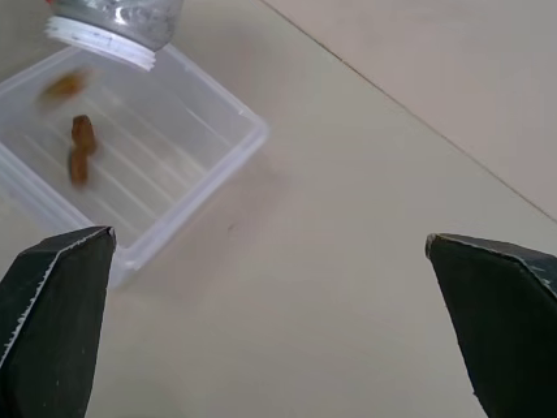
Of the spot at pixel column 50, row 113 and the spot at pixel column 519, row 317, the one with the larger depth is the spot at pixel column 50, row 113.
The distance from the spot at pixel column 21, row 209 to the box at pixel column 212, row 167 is 9.7 cm.
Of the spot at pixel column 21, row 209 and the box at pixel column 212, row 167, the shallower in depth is the spot at pixel column 21, row 209.
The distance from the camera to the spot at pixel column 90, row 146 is 24.4 cm.
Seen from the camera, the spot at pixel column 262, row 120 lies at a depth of 28.6 cm.
